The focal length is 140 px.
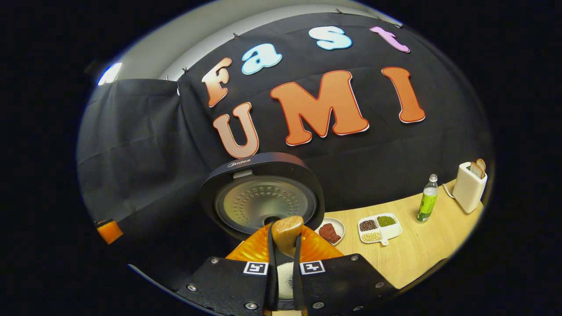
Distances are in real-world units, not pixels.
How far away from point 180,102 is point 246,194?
1.094 m

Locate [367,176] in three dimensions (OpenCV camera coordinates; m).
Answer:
(0.375, 0.074, 0.532)

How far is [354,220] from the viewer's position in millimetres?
472

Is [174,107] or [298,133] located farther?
[174,107]

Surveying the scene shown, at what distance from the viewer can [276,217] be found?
269mm

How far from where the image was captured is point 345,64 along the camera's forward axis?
1.340 feet

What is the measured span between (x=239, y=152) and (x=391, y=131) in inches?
30.69

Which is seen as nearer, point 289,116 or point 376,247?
point 376,247

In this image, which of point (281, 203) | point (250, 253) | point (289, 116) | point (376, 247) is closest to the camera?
point (250, 253)

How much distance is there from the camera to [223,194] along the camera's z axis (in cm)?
22.3

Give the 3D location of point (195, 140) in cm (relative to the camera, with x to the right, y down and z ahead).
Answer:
(-62.1, -17.1, 83.9)

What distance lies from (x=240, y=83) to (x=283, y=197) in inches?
26.96

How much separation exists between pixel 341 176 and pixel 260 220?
0.440 m

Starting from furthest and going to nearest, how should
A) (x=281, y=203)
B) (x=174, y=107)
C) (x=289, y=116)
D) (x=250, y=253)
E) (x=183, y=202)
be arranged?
(x=174, y=107), (x=183, y=202), (x=289, y=116), (x=281, y=203), (x=250, y=253)

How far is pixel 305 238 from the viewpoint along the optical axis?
9.9cm

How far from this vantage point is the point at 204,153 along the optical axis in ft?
2.816

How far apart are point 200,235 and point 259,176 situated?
84.0cm

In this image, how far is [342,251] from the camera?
331 millimetres

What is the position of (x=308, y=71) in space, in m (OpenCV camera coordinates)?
(0.108, -0.441, 0.479)

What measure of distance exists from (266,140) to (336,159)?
13.30 inches

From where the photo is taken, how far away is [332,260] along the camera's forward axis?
60 millimetres

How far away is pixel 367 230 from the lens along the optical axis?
0.372m
